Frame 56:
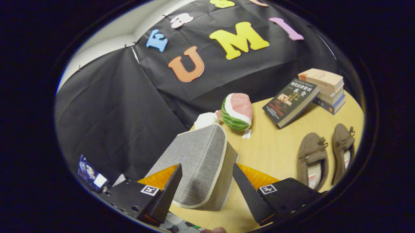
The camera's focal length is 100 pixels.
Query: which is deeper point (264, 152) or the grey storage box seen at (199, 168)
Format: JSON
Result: {"result": "point (264, 152)"}
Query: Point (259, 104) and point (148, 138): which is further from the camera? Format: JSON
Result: {"result": "point (148, 138)"}
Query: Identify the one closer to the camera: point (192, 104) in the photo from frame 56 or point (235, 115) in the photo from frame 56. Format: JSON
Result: {"result": "point (235, 115) in the photo from frame 56"}
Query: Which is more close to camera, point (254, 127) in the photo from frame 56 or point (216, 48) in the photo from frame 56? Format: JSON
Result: {"result": "point (254, 127) in the photo from frame 56"}
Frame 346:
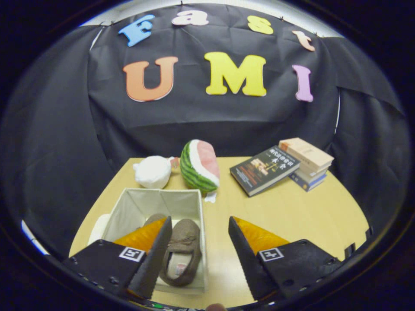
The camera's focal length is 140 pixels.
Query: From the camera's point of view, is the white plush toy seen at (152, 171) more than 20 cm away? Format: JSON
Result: {"result": true}
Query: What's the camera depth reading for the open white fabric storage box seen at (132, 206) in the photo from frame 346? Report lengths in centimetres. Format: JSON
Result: {"result_cm": 31.4}
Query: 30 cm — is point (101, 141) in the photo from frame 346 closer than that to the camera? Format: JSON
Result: {"result": false}
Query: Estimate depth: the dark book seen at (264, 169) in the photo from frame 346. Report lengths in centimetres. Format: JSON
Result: {"result_cm": 51.7}
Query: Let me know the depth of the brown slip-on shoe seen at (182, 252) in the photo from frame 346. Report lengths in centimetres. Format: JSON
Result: {"result_cm": 24.8}
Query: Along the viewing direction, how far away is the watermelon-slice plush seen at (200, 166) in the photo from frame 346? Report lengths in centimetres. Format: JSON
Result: {"result_cm": 46.9}
